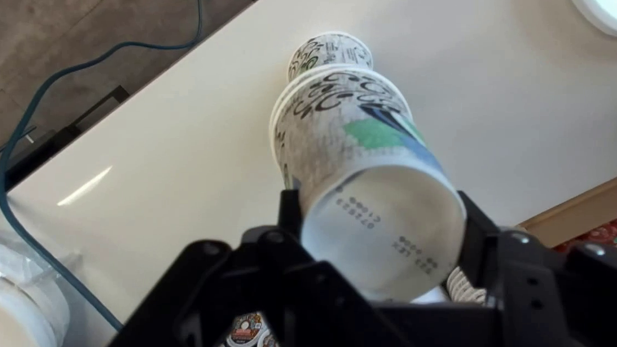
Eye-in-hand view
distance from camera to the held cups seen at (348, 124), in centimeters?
Estimated at 16.6cm.

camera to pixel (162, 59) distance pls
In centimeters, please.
That's 124.8cm.

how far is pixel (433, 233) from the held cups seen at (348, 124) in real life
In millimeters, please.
Close to 54mm.

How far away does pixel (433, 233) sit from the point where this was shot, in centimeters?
Roughly 15.1cm from the viewpoint.

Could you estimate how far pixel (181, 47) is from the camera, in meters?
1.227m, roughly.

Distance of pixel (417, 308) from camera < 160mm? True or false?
True

